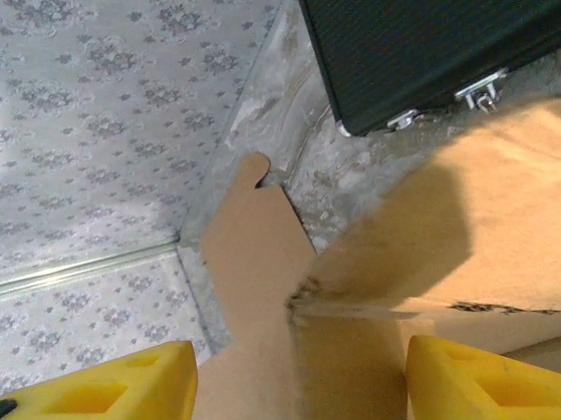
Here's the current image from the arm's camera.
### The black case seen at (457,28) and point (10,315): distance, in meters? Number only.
0.878

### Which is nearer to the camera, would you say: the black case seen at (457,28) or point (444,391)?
point (444,391)

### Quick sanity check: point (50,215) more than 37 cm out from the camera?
Yes.

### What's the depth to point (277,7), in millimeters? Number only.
459

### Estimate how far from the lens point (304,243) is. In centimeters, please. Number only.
48.1

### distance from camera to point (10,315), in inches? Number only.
30.0

